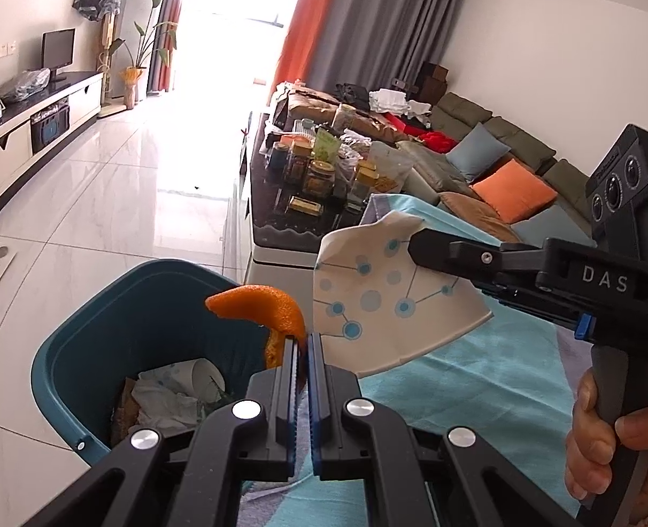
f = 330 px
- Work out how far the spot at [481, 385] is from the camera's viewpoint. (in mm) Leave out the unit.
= 242
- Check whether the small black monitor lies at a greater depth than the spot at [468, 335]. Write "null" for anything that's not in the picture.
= yes
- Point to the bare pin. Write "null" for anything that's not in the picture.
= null
